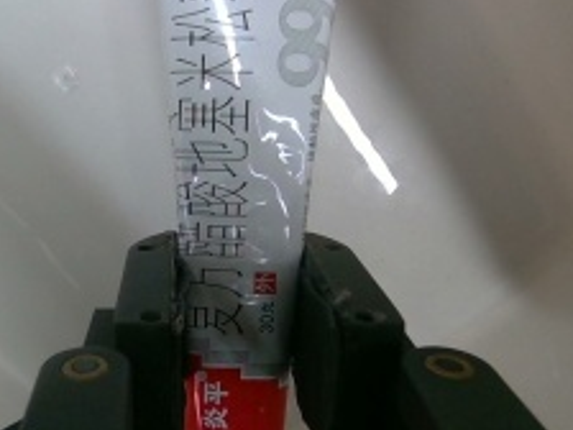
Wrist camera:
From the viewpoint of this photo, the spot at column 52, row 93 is 0.12 m away.
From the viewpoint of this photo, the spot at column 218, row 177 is 0.09 m away.
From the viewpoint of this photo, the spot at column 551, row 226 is 0.15 m away.
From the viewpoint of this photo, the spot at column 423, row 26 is 0.13 m away.
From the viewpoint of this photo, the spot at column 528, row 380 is 0.16 m away.
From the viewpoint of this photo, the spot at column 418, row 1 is 0.13 m away.
